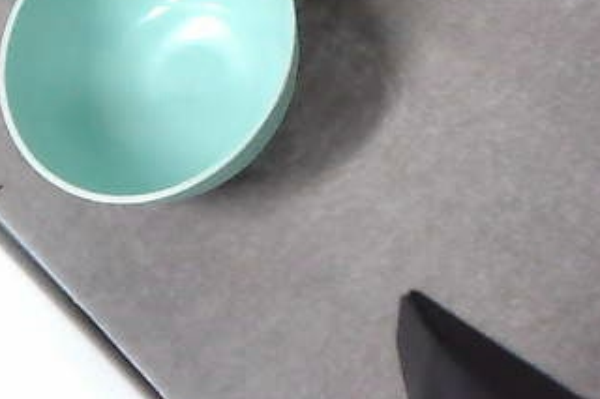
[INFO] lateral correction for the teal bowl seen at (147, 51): Left
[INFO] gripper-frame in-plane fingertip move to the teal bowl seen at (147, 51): Left: 1.7 centimeters, down: 3.4 centimeters
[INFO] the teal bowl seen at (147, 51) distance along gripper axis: 25.2 centimeters
